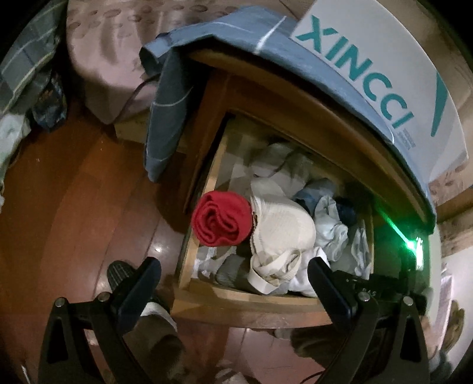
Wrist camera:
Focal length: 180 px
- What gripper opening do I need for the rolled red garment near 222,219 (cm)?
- 6.0 centimetres
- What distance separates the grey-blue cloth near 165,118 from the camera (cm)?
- 16.6 centimetres
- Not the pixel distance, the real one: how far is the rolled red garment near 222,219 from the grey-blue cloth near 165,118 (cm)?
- 12.0 centimetres
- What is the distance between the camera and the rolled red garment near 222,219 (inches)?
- 6.3 inches
